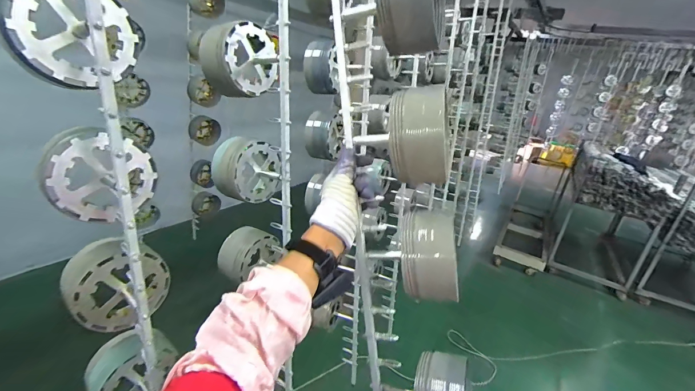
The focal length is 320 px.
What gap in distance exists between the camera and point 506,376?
6.252 feet

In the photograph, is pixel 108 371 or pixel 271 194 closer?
pixel 108 371

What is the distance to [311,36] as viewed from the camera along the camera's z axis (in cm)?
88.2

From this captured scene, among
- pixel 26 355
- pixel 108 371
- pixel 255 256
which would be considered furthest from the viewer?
pixel 26 355

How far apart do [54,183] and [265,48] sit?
41.2 cm

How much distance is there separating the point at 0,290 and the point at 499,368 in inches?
94.82

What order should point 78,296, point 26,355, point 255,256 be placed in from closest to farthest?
point 78,296 < point 255,256 < point 26,355

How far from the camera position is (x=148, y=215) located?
1.59 meters

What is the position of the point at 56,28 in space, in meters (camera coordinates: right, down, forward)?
(-0.352, -0.202, 0.390)

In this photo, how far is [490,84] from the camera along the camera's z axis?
1994 mm

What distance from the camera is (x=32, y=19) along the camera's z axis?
37.1 centimetres

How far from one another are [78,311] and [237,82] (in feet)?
1.45

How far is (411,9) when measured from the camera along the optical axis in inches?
15.65

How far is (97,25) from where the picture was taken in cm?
35.4

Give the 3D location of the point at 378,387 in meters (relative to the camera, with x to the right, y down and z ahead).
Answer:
(0.053, 0.324, 0.544)

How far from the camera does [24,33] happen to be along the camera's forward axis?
0.37 meters

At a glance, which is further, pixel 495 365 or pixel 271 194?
pixel 495 365

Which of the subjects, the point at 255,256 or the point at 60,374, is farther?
the point at 60,374

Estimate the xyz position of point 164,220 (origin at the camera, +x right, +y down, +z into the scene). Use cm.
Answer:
(-131.4, 17.9, 231.7)

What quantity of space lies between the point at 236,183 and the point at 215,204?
1.25 m

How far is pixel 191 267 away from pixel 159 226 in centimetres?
67.2

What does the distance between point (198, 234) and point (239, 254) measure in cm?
134.3

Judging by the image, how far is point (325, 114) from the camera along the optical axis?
2.934ft
